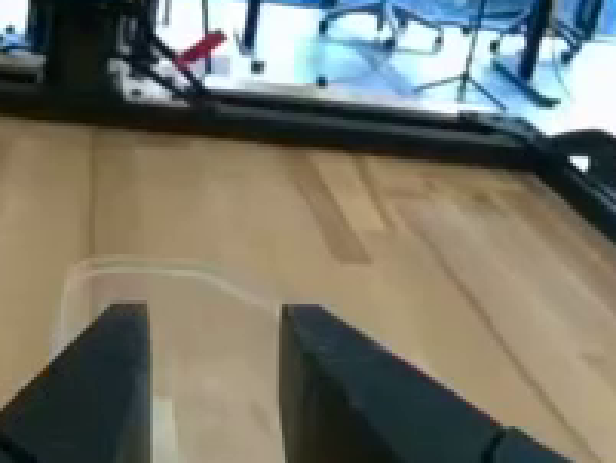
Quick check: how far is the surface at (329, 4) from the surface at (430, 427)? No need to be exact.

397 cm

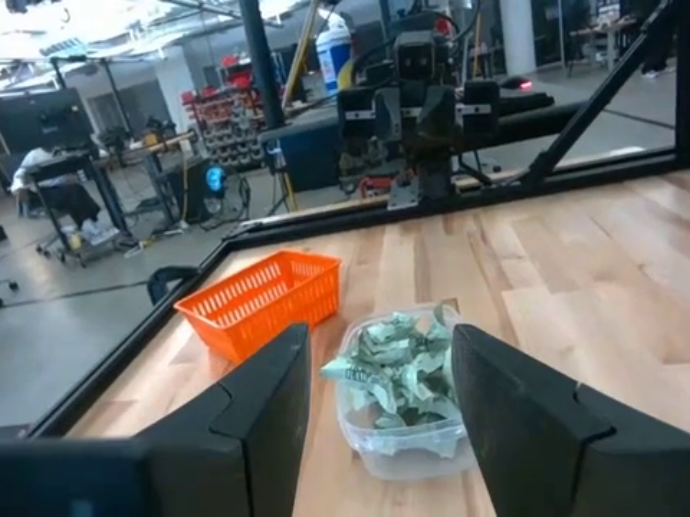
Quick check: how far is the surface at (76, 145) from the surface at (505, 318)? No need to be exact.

388 cm

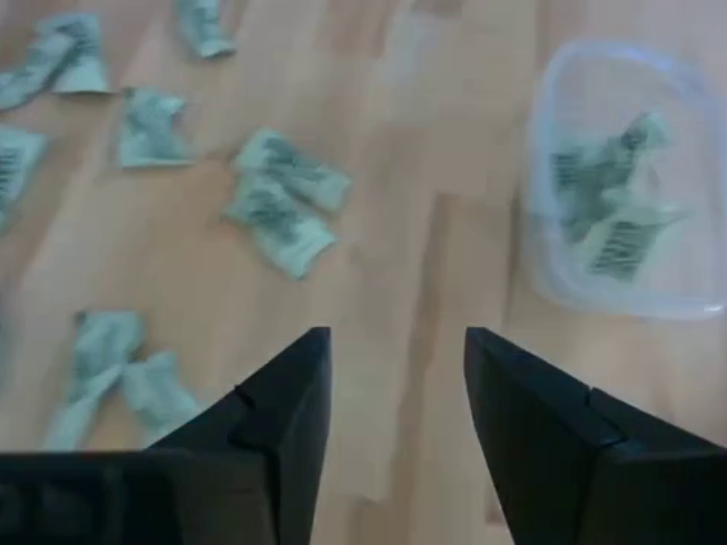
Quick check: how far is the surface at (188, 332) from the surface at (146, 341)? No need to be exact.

2 cm

